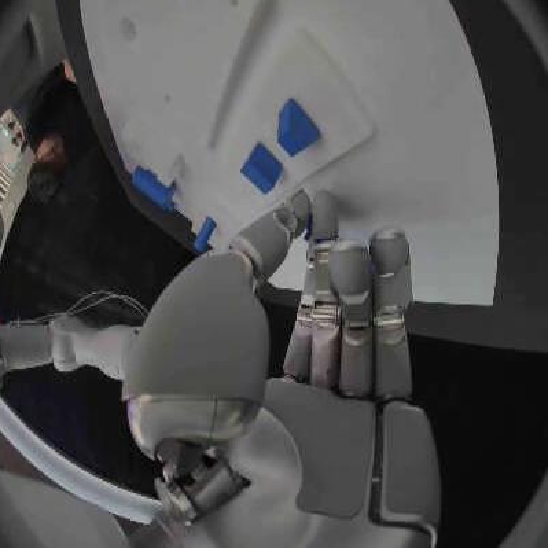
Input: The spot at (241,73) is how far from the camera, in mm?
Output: 76 millimetres
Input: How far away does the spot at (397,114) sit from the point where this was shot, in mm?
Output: 60 millimetres
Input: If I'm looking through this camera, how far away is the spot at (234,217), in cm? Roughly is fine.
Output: 22 centimetres
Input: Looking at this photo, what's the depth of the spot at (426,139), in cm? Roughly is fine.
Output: 6 centimetres
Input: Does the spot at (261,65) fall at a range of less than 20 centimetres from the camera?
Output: Yep
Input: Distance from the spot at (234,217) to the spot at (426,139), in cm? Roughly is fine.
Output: 20 centimetres
